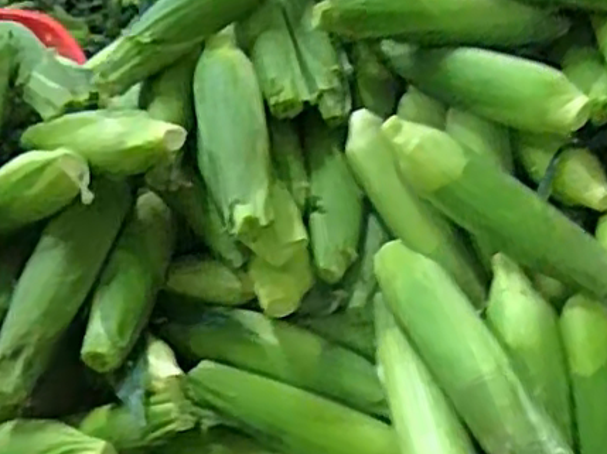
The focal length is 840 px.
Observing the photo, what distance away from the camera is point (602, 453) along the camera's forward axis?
622mm

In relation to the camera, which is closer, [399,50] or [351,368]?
[351,368]

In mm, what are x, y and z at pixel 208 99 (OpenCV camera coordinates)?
(-88, -119, 787)

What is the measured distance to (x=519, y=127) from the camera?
716mm

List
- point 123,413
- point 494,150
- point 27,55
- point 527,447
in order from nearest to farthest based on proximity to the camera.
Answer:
point 527,447 → point 123,413 → point 494,150 → point 27,55

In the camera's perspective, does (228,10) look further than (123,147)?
Yes

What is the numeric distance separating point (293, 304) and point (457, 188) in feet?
0.563

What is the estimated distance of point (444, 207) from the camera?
0.722 metres

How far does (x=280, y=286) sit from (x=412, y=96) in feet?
0.786

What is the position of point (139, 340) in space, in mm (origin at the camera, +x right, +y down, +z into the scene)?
(-140, 96, 736)

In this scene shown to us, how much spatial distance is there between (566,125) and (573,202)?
73 millimetres

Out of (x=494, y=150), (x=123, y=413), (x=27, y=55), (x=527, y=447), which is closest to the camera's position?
(x=527, y=447)

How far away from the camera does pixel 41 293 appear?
70.4 centimetres

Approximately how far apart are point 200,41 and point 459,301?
358 mm

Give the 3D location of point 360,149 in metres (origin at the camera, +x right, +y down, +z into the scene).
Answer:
(0.054, -0.074, 0.797)

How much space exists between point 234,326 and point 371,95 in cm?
27.1

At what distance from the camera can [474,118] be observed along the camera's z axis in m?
0.742

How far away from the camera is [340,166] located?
81.3 centimetres

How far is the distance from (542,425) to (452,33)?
366 mm

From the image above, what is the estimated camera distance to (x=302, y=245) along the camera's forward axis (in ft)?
2.354

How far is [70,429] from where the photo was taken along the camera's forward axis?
2.268 feet

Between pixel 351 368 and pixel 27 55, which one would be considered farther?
pixel 27 55

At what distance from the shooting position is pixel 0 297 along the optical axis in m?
0.767
